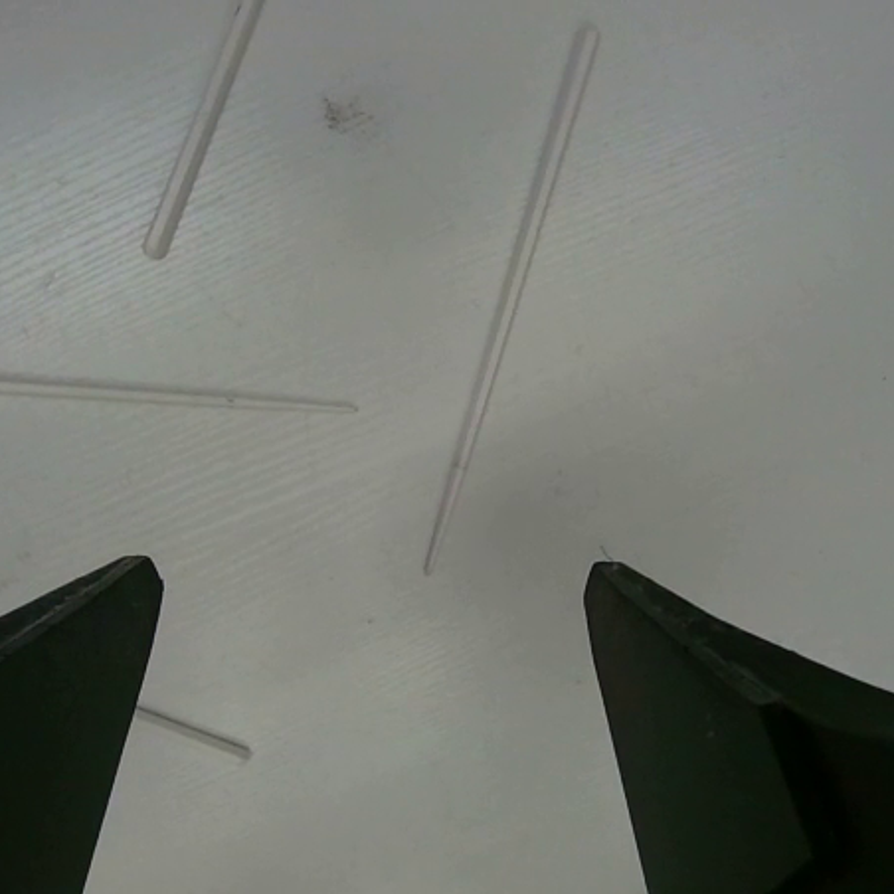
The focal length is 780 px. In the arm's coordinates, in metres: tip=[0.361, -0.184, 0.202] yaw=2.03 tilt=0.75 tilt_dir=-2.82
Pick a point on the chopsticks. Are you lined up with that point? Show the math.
Chopsticks: at (517, 277)
Spot straight below the gripper: (331, 466)
Gap right in the picture: about 0.076 m
Gap up in the picture: about 0.079 m
Picture right, in the arm's axes = (cos(yaw), sin(yaw)) = (cos(2.03), sin(2.03)) = (-0.443, 0.896)
Picture up, in the arm's axes = (-sin(yaw), cos(yaw)) = (-0.896, -0.443)
Move = gap right * picture right + gap up * picture up = 0.076 * (-0.443, 0.896) + 0.079 * (-0.896, -0.443) = (-0.104, 0.033) m
New position = tip + move = (0.361, -0.184) + (-0.104, 0.033) = (0.257, -0.151) m
Length of the move = sqrt((-0.104)^2 + 0.033^2) = 0.109 m
Lined up (within 0.02 m)? 0.109 >= 0.02, so no
